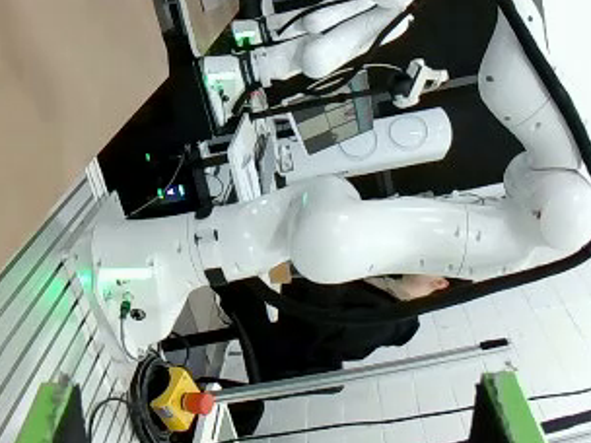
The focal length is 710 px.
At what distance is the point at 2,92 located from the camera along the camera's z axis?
0.52m

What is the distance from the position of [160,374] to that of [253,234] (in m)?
0.29

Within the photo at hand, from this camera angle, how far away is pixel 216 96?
201.9 centimetres

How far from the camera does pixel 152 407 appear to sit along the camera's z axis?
102.7 centimetres

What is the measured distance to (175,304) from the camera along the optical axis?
1.00 metres

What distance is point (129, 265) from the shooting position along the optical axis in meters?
0.96

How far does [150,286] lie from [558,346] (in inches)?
130.99

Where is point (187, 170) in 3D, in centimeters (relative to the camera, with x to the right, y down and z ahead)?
(-36.8, -17.5, 238.1)

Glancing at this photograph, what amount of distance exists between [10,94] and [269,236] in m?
0.50

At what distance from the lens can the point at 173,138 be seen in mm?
2076

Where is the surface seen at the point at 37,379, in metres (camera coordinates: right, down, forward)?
(-0.302, 0.188, 0.778)

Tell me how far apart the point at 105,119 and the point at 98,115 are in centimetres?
1.4

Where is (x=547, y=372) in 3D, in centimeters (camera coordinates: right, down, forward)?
(137.2, 82.8, 362.0)

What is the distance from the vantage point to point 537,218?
2.923ft

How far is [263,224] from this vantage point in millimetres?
988

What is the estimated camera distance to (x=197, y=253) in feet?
3.20
